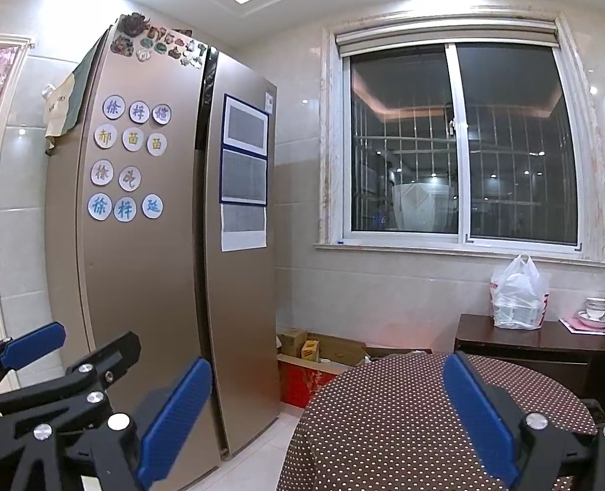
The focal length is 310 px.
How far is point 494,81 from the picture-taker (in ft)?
4.073

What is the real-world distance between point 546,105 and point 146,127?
1790mm

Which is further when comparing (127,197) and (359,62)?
(359,62)

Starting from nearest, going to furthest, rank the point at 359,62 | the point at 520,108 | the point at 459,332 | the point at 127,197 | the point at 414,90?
the point at 127,197, the point at 459,332, the point at 520,108, the point at 414,90, the point at 359,62

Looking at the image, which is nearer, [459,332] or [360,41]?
[459,332]

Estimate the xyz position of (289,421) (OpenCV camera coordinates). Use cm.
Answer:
(-8.3, 92.8, 143.3)

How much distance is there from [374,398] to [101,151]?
908 mm

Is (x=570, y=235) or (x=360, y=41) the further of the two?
(x=360, y=41)

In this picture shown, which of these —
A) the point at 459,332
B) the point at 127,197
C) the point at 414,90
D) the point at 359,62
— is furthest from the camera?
the point at 359,62

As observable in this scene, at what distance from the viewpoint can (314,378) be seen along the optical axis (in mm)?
1507

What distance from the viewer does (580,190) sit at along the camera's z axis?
1021mm

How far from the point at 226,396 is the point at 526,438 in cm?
126.2

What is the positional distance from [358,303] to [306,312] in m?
0.331

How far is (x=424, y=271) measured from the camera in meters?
1.415

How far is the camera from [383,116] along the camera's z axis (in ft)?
5.331

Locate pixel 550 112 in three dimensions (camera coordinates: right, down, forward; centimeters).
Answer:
(125.3, -74.2, 109.0)

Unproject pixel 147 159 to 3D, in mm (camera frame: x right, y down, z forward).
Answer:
(-471, -267, 823)

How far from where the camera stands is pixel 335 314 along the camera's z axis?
167.6 centimetres

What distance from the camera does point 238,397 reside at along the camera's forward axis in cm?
118.6

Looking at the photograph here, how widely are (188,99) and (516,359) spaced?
146.3cm

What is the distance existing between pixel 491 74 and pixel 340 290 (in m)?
1.507

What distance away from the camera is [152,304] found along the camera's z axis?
0.860m

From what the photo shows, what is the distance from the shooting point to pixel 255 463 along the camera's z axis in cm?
107.7
